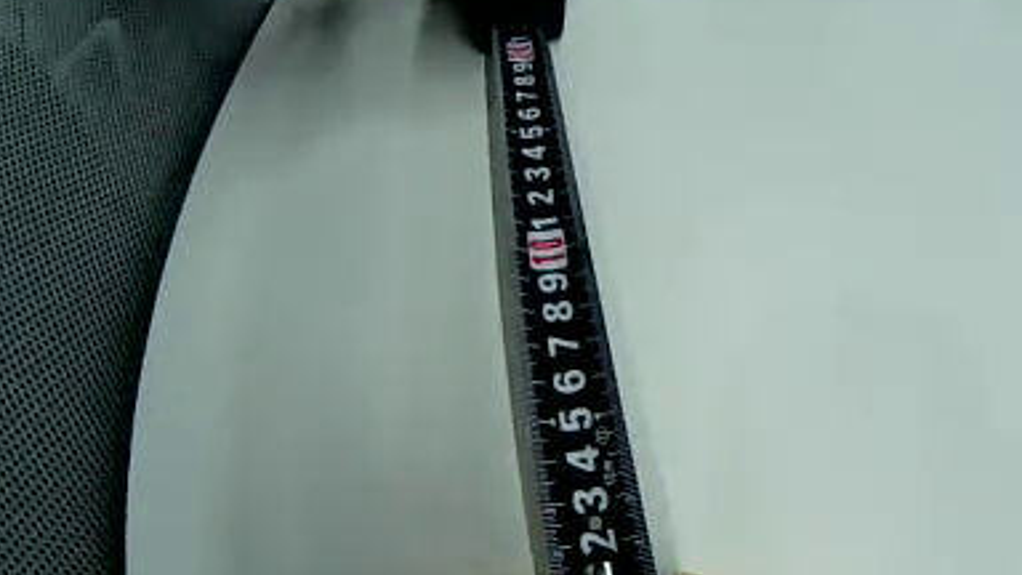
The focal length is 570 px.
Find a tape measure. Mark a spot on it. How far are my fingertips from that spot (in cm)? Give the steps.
Where the fingertips would meet: pixel (613, 574), depth ~ 12.5 cm
Tape measure: pixel (570, 432), depth ~ 13.2 cm
Ahead = object depth - fingertip depth = 13.2 - 12.5 = 0.7 cm
Right of the fingertips ~ -1.0 cm
Down from the fingertips ~ -3.4 cm
Total distance = sqrt(ahead**2 + right**2 + down**2) = sqrt(0.7**2 + (-1.0)**2 + (-3.4)**2) = 3.6 cm
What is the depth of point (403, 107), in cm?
21.1
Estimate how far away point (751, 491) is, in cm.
13.8
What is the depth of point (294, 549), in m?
0.133
